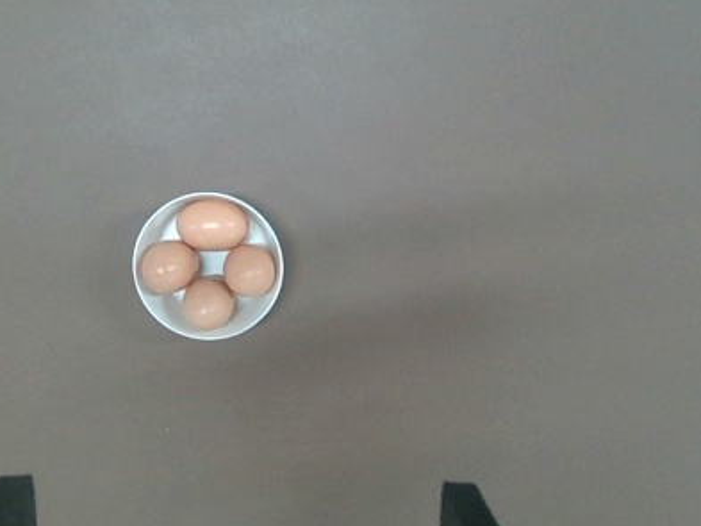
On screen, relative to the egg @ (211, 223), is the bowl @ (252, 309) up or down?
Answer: Down.
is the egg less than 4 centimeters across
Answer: Nope.
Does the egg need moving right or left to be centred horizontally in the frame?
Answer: Right.
